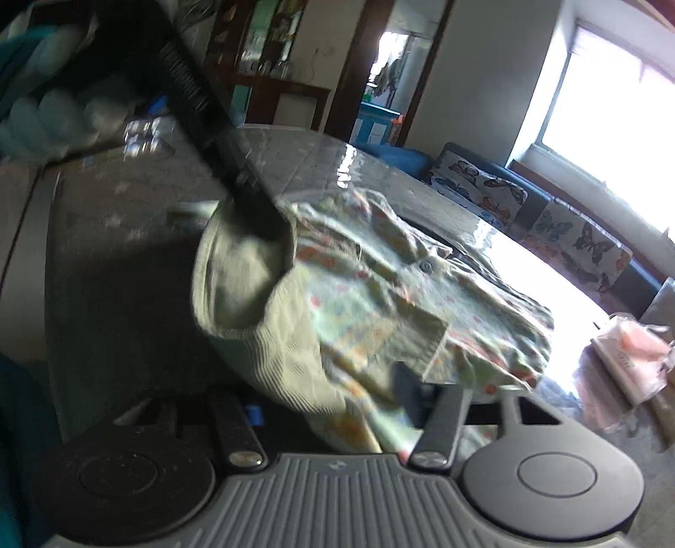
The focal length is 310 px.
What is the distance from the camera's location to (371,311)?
236mm

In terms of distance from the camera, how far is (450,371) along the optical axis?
8.30 inches

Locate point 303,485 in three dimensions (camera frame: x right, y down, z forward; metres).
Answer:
(-0.006, 0.034, 0.047)

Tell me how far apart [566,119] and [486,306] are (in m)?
2.741

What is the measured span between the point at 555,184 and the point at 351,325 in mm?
2229

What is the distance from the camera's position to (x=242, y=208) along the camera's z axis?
138 mm

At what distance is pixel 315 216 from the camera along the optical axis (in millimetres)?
363

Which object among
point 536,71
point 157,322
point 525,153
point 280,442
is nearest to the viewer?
point 280,442

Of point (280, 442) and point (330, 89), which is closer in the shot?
point (280, 442)

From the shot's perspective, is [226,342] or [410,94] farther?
[410,94]

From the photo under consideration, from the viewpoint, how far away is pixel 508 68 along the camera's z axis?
1.436 meters

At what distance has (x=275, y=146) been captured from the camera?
0.589 m

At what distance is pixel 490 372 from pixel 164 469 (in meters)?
0.219

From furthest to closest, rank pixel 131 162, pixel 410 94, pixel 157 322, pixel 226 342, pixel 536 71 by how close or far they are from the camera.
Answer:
pixel 410 94 > pixel 536 71 > pixel 131 162 > pixel 157 322 > pixel 226 342

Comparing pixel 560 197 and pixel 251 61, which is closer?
pixel 560 197

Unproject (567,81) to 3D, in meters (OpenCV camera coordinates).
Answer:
(1.953, -1.778, 1.640)

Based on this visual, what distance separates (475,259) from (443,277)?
12.0cm

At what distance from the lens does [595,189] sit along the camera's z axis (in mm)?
1709

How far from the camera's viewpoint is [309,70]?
251.4 cm

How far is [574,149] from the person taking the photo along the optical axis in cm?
184.7

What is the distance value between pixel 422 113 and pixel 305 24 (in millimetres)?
1781

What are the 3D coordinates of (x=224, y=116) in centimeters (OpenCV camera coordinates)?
(-4.5, -7.0, 10.5)
